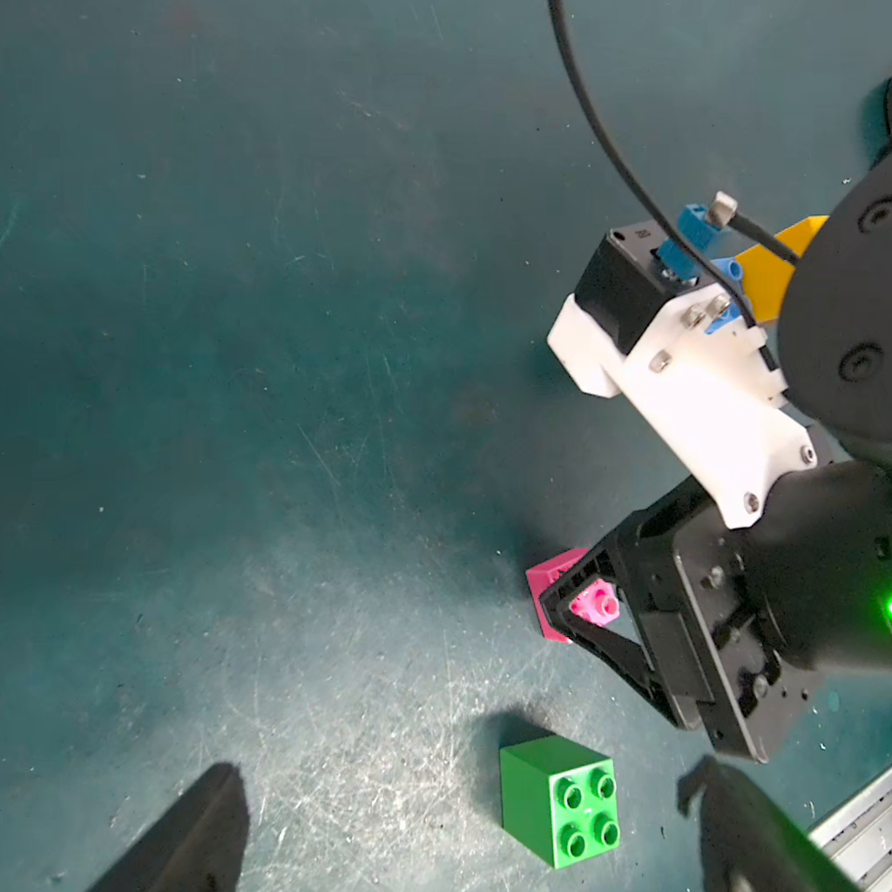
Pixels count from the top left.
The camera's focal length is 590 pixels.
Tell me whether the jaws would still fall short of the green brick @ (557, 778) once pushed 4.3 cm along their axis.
Yes
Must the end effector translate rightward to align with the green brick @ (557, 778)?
Yes
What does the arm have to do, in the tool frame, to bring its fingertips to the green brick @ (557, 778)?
3.2 cm right / 10.8 cm down / 8.7 cm forward
